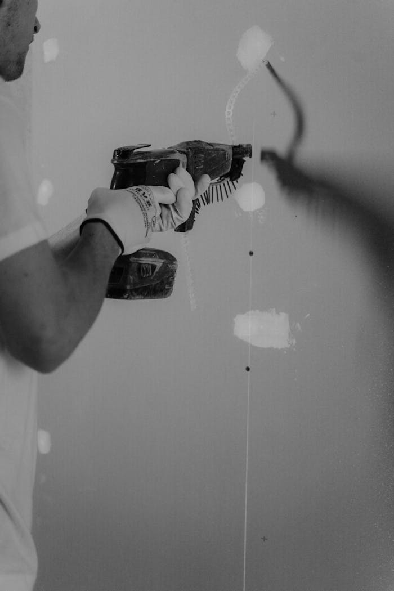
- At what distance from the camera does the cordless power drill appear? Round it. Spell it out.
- One hundred forty-seven centimetres.
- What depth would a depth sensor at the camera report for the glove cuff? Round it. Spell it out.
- One hundred twenty-two centimetres.
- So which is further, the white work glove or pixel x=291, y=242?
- Pixel x=291, y=242.
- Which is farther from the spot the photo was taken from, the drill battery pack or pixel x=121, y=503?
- Pixel x=121, y=503.
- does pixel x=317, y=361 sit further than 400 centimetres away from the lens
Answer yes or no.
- No.
